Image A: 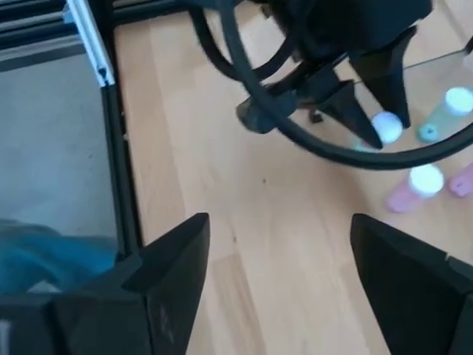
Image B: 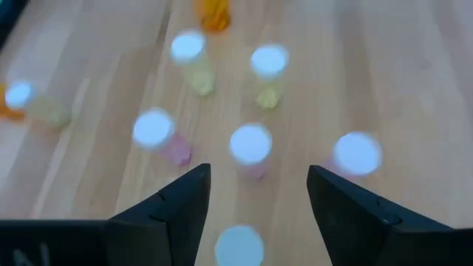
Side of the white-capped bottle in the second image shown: left.
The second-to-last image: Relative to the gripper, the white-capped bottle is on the right.
